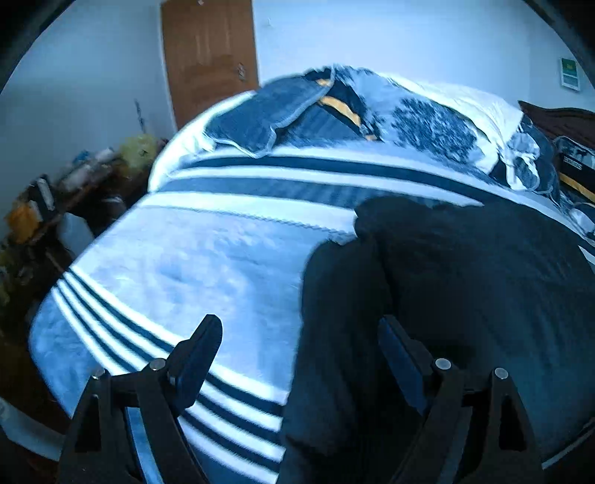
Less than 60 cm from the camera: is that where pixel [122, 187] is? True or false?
false
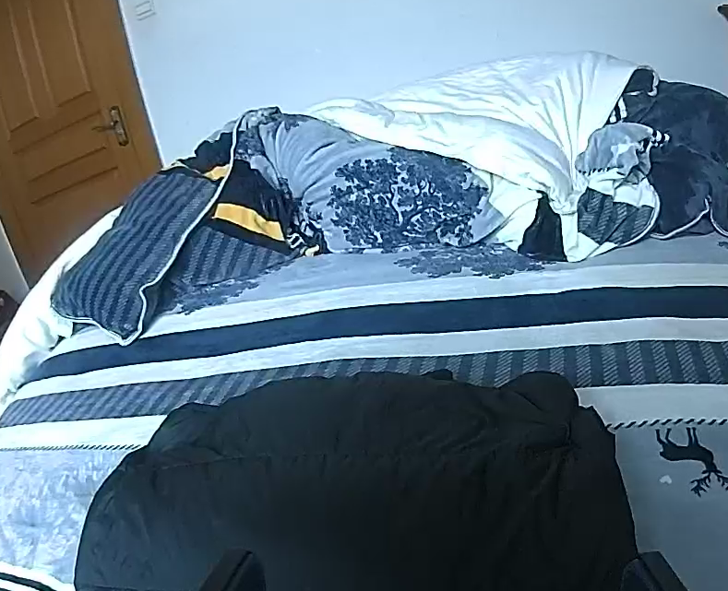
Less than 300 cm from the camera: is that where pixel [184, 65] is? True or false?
true
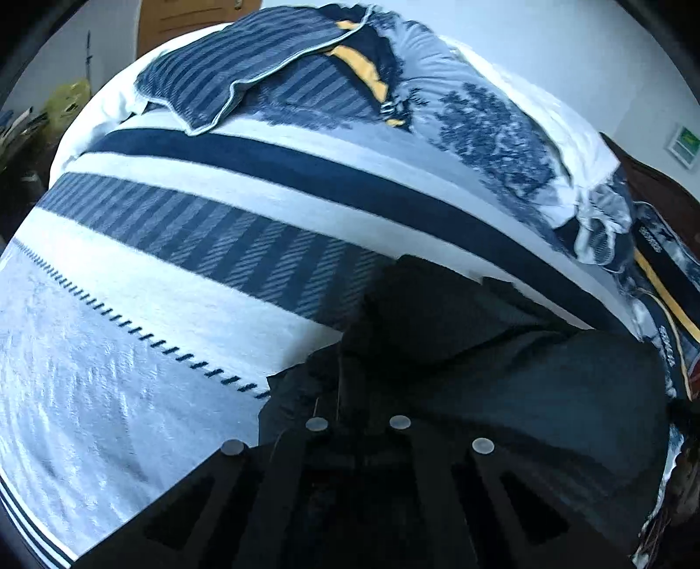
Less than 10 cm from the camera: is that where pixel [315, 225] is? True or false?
false
